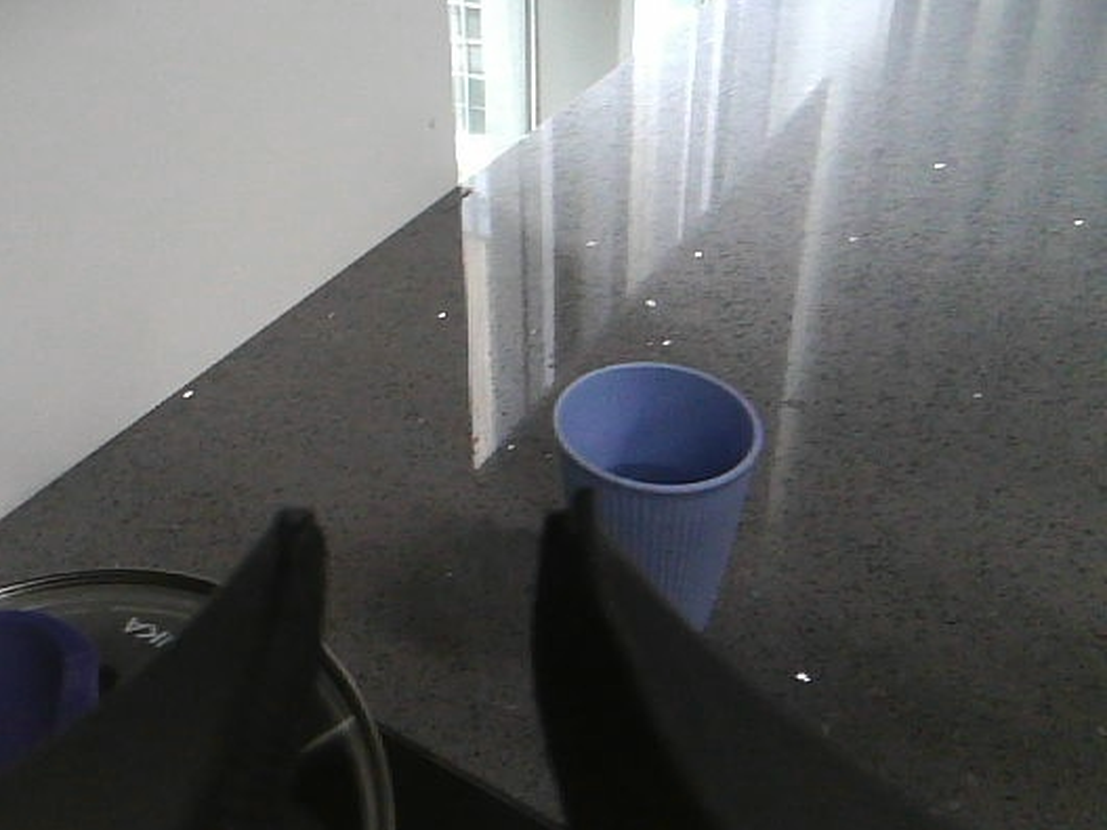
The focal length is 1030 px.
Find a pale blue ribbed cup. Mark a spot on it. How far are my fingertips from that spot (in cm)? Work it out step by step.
Where the fingertips would meet: pixel (432, 584), depth ≈ 11.6 cm
Pale blue ribbed cup: pixel (656, 438), depth ≈ 45.8 cm
Ahead = object depth − fingertip depth = 45.8 − 11.6 = 34.2 cm
Right of the fingertips ≈ 9.8 cm
Down from the fingertips ≈ 3.2 cm
Distance = √(ahead² + right² + down²) = √(34.2² + 9.8² + 3.2²) = 35.7 cm
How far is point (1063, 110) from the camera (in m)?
0.922
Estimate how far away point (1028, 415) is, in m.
0.575
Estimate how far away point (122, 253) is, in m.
0.565
